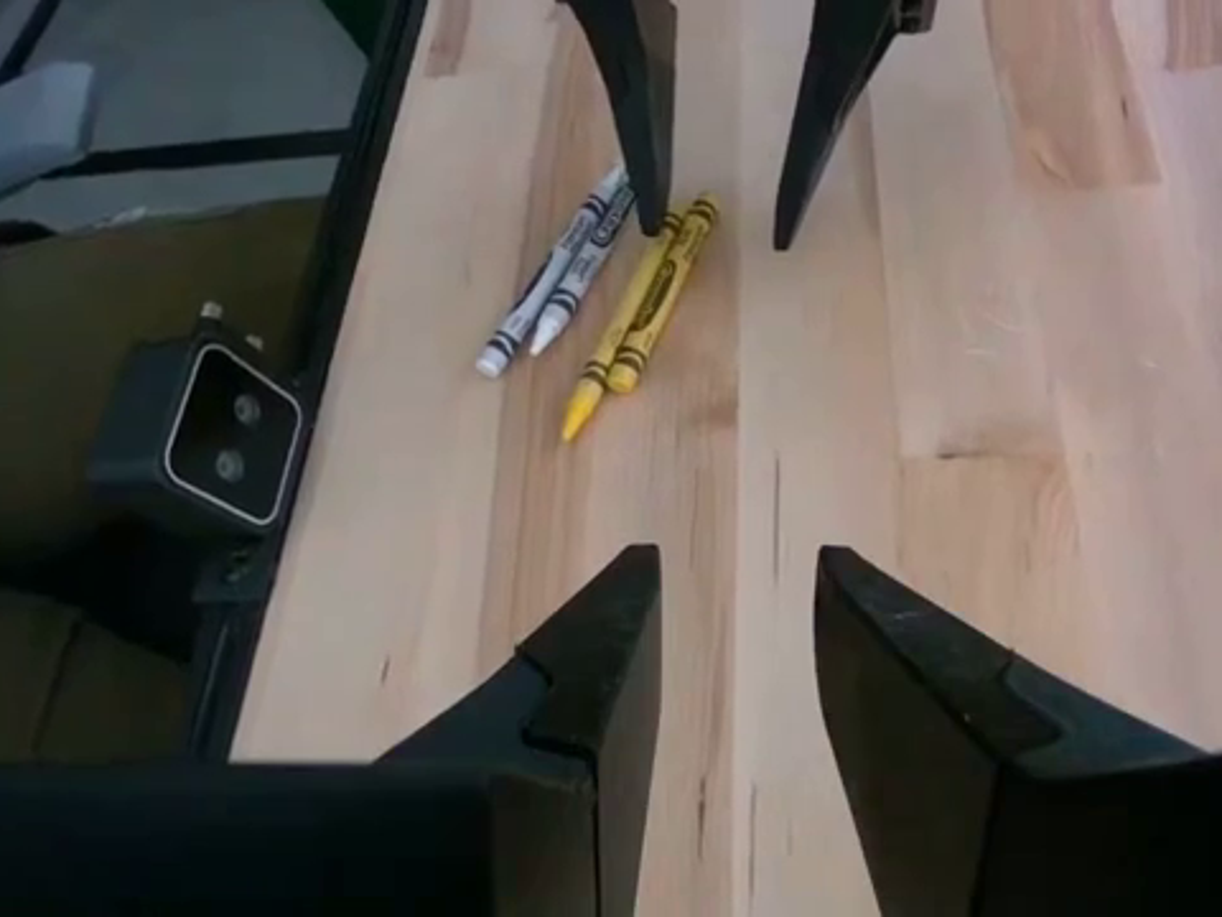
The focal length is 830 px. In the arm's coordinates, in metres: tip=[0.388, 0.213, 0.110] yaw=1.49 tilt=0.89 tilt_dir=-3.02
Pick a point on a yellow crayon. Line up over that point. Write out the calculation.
Yellow crayon: at (670, 276)
Spot straight below the gripper: (822, 740)
Error right in the image: about -0.036 m
Error up in the image: about 0.143 m
Image right, in the arm's axes = (cos(yaw), sin(yaw)) = (cos(1.49), sin(1.49)) = (0.081, 0.997)
Image up, in the arm's axes = (-sin(yaw), cos(yaw)) = (-0.997, 0.081)
Move = error right * image right + error up * image up = -0.036 * (0.081, 0.997) + 0.143 * (-0.997, 0.081) = (-0.145, -0.024) m
Goal = tip + move = (0.388, 0.213) + (-0.145, -0.024) = (0.243, 0.189) m
Distance to move = sqrt((-0.145)^2 + (-0.024)^2) = 0.147 m
Lined up before the move (within 0.02 m)? 0.147 >= 0.02, so no
